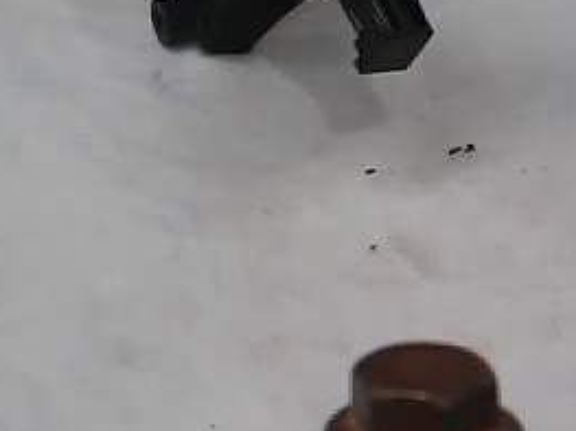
What distance is there between the point at x=458, y=235 and the copper bolt @ x=419, y=408?
1: 25.0 cm
2: 12.4 cm
1
In this picture, how far from the camera is the copper bolt @ x=419, y=408?
1: 15.6 cm
2: 6.0 cm
3: 3.7 cm
4: 9.7 cm
4
Please verify whether the lens is less than 20 cm from the point at x=461, y=127.
1: No
2: Yes
1
Tell me the distance between the camera and the point at x=458, y=235.
1: 152.1 cm
2: 34.3 cm
3: 320.2 cm
4: 72.2 cm
2
How far back from the point at x=347, y=427 is the point at x=327, y=200 along the optical axis?
1: 24.5 cm
2: 52.4 cm
1
Measure how far the point at x=327, y=200 and the point at x=347, y=427 are from each other.
1: 24.7 cm
2: 38.0 cm
3: 58.4 cm
1
distance camera the point at x=526, y=44
1: 90.7 cm
2: 61.9 cm
3: 42.3 cm
3
